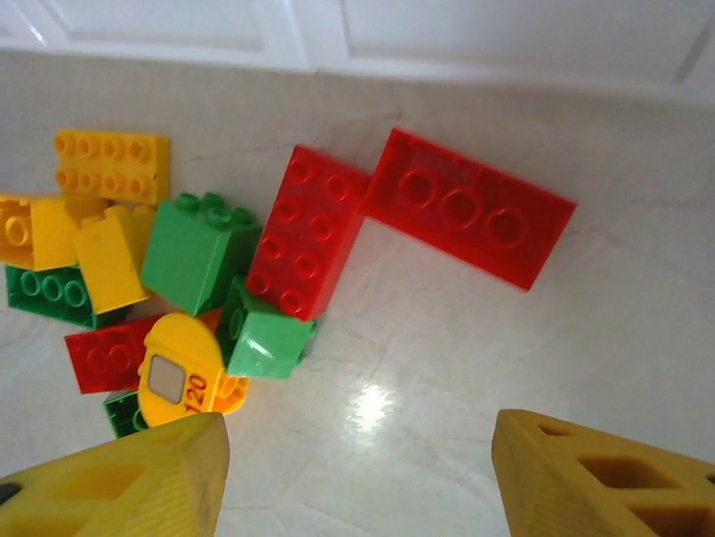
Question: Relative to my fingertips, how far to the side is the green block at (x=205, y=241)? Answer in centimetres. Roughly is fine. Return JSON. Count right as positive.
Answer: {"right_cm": -6}

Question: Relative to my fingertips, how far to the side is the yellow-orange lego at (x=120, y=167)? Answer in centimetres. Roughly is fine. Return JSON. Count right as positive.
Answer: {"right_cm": -11}

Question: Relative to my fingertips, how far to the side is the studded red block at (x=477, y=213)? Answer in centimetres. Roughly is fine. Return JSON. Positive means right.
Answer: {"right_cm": 4}

